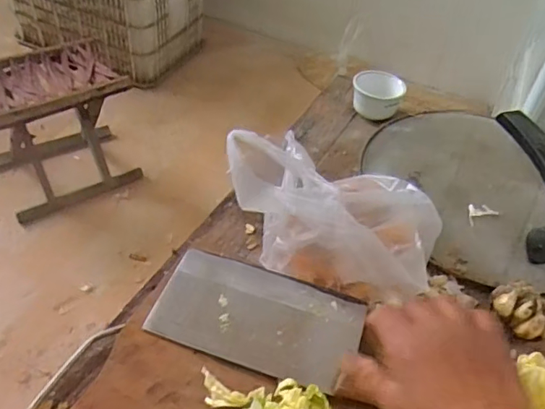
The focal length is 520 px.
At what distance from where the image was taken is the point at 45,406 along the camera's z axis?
17.07 inches

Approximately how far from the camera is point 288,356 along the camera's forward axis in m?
0.460

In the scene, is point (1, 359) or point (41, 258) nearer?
point (1, 359)

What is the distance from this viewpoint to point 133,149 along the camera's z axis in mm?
1457

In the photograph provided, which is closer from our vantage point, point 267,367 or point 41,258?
point 267,367

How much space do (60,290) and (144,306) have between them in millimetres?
650

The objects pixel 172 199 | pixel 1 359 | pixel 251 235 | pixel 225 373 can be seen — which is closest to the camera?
pixel 225 373

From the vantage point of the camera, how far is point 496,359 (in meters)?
0.345

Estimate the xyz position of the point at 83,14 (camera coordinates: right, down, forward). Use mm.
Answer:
(-662, -668, 1823)

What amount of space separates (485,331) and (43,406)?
35.5 cm

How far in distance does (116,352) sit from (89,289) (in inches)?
25.89

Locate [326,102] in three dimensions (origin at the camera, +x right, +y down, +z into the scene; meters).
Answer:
(0.089, -0.168, 0.857)

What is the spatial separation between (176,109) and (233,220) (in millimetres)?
1092

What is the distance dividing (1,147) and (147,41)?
569mm

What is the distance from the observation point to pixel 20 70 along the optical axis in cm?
129.9

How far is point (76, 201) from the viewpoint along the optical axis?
1283 mm

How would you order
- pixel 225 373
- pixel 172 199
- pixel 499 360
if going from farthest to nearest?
1. pixel 172 199
2. pixel 225 373
3. pixel 499 360

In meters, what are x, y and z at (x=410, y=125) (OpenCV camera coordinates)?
(0.197, -0.113, 0.742)

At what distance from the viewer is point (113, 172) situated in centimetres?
136.4

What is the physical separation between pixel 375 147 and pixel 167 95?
119.6cm

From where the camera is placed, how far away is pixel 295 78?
195.7cm

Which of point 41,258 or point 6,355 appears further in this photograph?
point 41,258

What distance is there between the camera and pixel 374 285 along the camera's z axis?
1.660 ft
